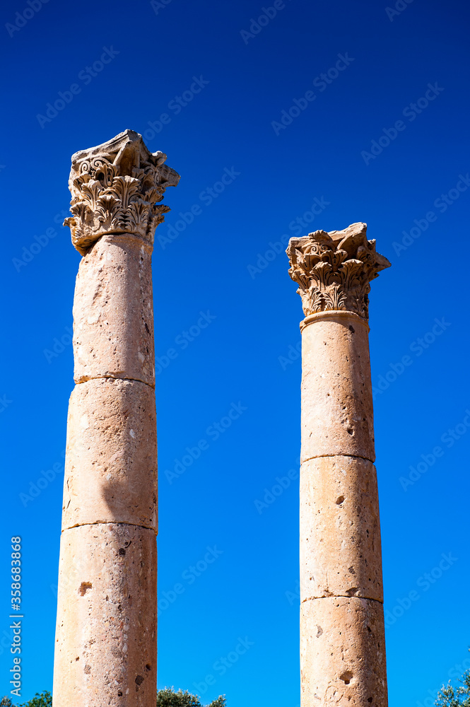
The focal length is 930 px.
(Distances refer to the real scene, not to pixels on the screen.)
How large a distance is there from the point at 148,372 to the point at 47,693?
31.4 m

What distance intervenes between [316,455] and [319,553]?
1886mm

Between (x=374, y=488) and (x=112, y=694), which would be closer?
(x=112, y=694)

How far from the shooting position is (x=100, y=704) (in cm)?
1220

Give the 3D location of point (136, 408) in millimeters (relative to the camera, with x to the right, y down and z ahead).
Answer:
(-1459, 824, 13836)

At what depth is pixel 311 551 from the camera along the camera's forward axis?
17.6m

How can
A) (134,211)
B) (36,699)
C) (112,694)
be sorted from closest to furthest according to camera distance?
(112,694) < (134,211) < (36,699)

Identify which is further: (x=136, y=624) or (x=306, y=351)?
(x=306, y=351)

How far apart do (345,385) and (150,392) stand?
5.52 meters

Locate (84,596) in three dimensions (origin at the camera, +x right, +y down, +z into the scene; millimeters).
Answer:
(-2064, 3328, 12773)

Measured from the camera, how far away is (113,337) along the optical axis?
14086 mm

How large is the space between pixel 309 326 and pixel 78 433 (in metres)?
7.12

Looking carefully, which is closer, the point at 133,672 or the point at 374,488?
the point at 133,672

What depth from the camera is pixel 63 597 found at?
1305 centimetres

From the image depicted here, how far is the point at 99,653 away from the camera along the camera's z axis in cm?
1241

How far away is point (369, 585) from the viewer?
17.2m

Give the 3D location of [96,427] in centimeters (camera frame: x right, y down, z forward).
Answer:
(-202, 108, 1359)

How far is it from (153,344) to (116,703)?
5285 mm

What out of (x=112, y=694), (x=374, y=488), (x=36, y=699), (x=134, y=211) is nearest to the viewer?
(x=112, y=694)

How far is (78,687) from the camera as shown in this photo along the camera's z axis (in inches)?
486

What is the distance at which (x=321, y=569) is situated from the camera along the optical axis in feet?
56.7

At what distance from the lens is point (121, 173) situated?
1545 centimetres

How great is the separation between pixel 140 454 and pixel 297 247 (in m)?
8.04
